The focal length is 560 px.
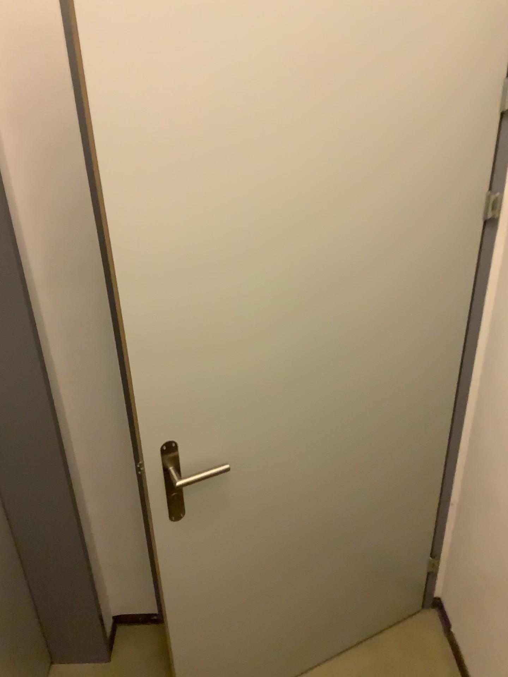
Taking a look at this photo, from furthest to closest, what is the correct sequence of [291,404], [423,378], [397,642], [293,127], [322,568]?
1. [397,642]
2. [322,568]
3. [423,378]
4. [291,404]
5. [293,127]

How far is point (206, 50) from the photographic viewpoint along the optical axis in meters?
0.94

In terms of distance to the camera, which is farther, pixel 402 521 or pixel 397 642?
pixel 397 642

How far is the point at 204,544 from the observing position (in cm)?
141

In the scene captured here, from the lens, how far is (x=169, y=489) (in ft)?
4.19

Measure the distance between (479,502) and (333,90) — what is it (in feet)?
4.08

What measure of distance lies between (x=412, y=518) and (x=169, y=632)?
820mm

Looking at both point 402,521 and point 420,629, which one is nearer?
point 402,521

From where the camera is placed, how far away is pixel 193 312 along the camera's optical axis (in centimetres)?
113

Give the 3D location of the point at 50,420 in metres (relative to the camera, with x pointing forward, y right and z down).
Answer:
(1.46, -0.53, 0.23)

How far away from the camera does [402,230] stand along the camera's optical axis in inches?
50.8

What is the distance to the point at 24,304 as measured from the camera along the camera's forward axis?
1.33m

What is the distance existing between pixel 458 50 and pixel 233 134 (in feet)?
1.77

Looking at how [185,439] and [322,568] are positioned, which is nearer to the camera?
[185,439]

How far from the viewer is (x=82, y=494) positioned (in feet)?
5.59

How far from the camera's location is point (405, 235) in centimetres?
130

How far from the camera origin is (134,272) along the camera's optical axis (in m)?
1.03

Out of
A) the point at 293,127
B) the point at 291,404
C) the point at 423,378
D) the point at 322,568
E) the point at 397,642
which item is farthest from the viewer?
the point at 397,642

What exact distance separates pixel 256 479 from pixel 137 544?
0.70m

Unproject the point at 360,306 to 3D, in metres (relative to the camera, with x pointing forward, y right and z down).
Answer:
(1.32, 0.25, -0.06)

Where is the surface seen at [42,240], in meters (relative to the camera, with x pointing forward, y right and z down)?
(1.35, -0.51, -0.22)

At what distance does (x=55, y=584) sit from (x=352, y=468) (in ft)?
3.23

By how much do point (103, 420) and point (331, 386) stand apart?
0.69 metres
